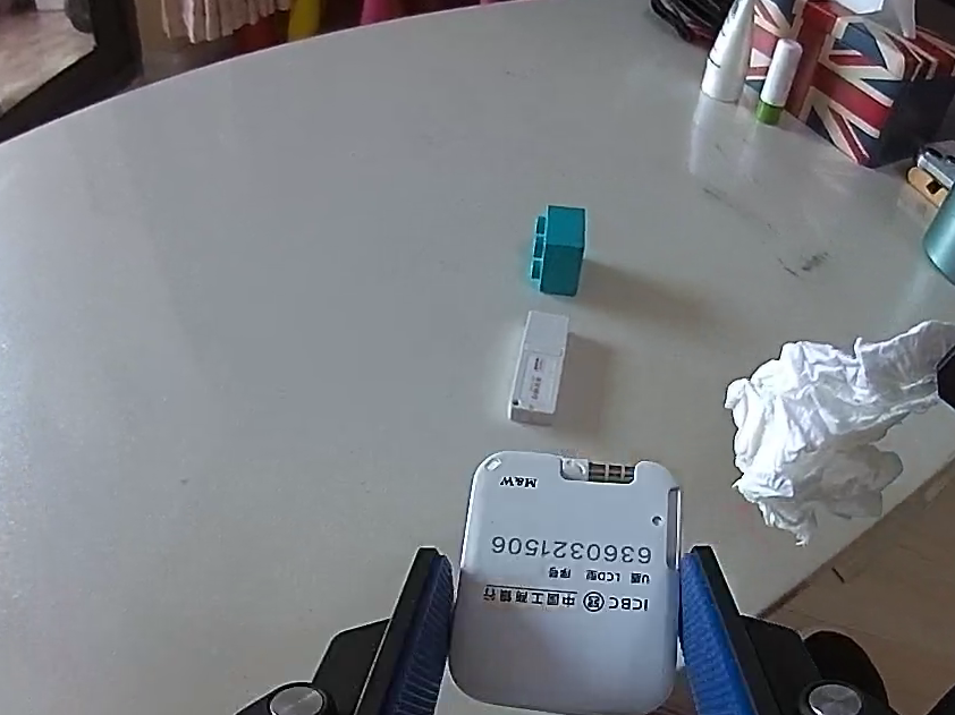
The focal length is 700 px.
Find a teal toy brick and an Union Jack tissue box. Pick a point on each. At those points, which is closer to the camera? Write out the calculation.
Teal toy brick: at (559, 233), depth ≈ 32.2 cm
Union Jack tissue box: at (875, 90), depth ≈ 42.6 cm
Depths: 32.2 < 42.6
Closer to the camera: teal toy brick
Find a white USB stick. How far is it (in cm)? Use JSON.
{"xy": [547, 331], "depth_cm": 31.4}
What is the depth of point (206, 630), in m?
0.220
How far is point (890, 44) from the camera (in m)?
0.402
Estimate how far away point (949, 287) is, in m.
0.395
